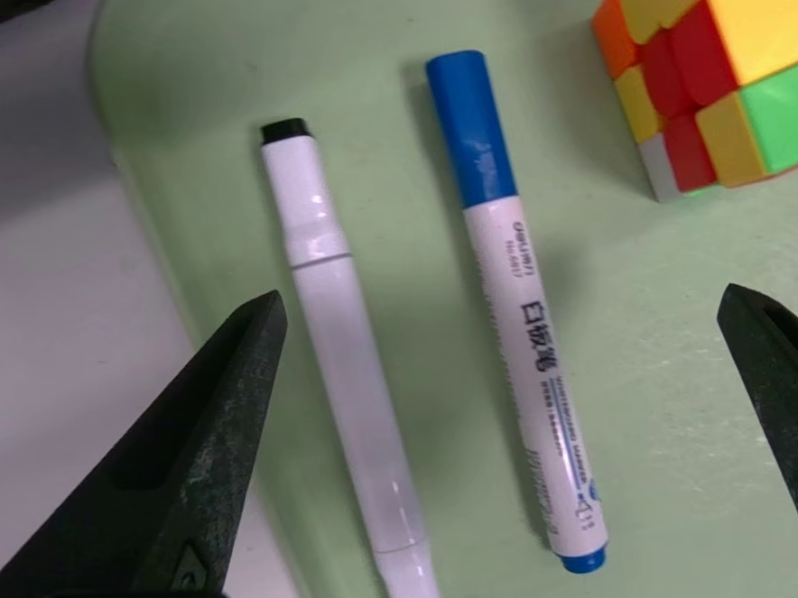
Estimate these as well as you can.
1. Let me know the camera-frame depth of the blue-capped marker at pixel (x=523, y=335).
0.15 metres
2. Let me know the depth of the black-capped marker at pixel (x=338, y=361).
0.15 metres
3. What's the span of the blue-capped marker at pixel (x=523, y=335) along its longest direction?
0.15 metres
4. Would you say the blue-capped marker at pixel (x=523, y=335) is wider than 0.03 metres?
no
